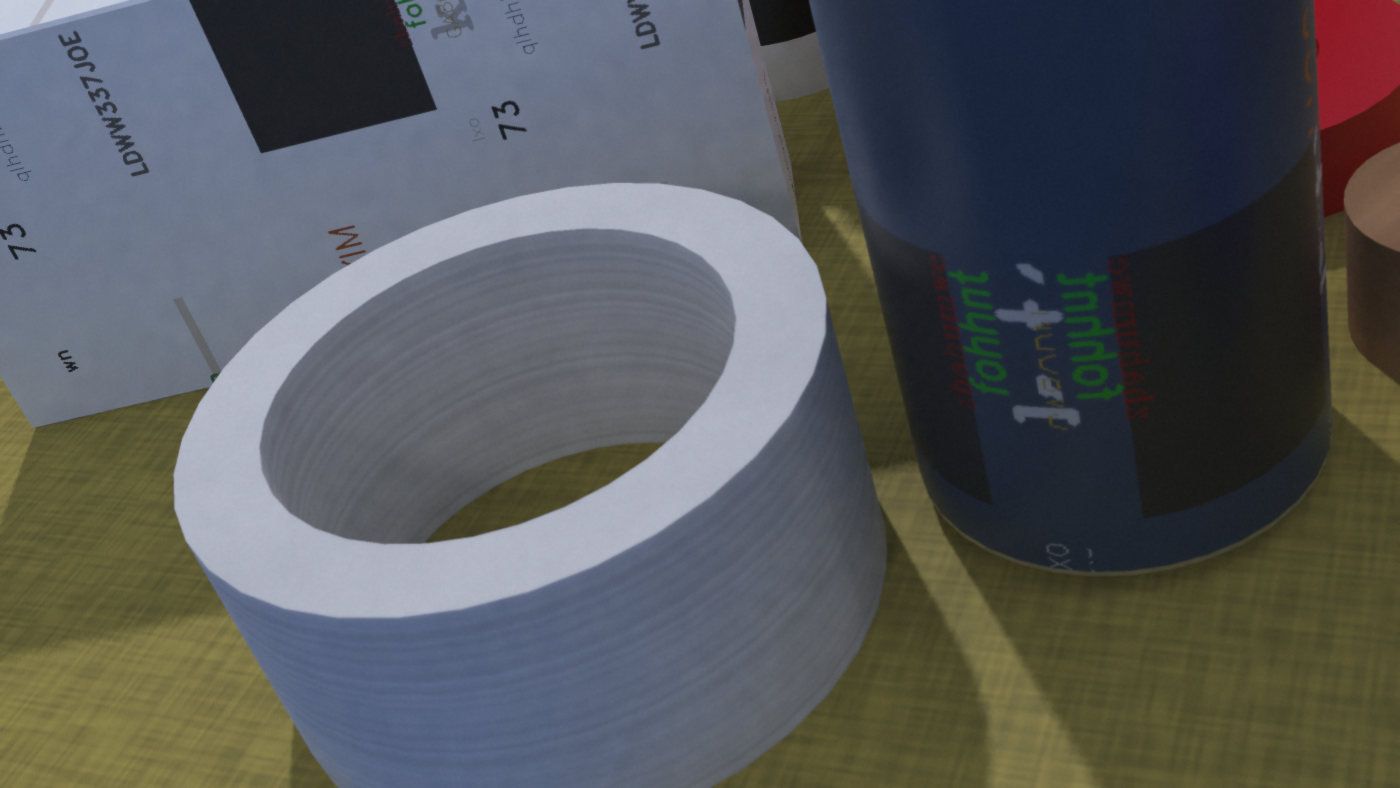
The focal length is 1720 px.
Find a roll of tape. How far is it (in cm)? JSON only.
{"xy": [586, 596], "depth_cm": 22.5}
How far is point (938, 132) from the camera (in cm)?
21.9
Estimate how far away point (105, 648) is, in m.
0.313
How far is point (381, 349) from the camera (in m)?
0.295
